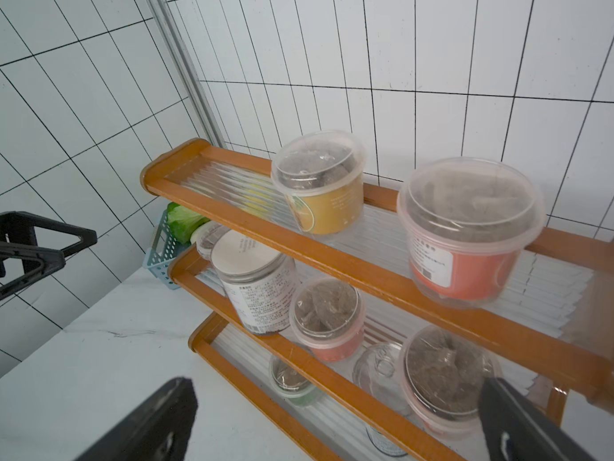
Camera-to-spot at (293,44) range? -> 53.6 centimetres
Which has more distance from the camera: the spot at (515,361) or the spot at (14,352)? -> The spot at (14,352)
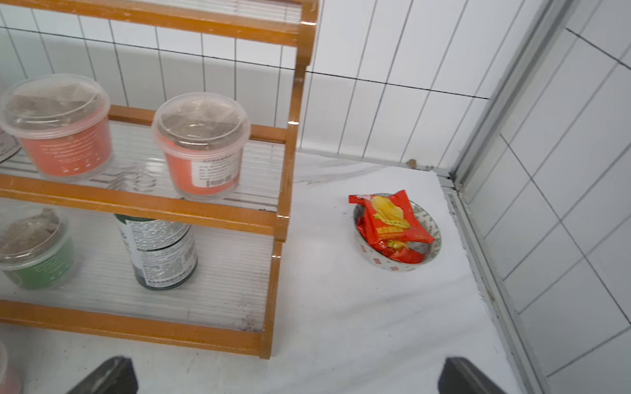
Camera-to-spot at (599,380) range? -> 37.9 centimetres
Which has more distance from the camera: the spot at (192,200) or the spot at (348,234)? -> The spot at (348,234)
